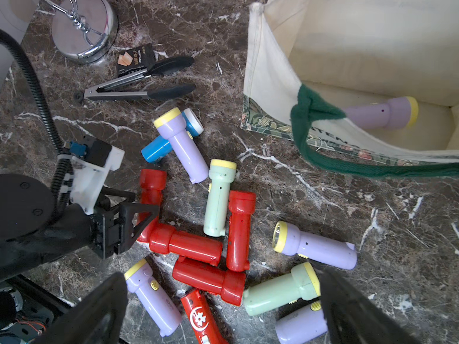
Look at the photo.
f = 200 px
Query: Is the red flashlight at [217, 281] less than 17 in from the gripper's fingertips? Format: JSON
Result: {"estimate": true}
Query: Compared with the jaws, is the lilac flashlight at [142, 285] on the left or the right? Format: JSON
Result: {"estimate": "left"}
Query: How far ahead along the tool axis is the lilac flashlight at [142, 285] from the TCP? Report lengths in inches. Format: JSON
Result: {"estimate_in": 5.9}
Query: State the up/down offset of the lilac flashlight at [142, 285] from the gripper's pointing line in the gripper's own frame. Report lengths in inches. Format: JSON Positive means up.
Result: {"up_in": -8.7}
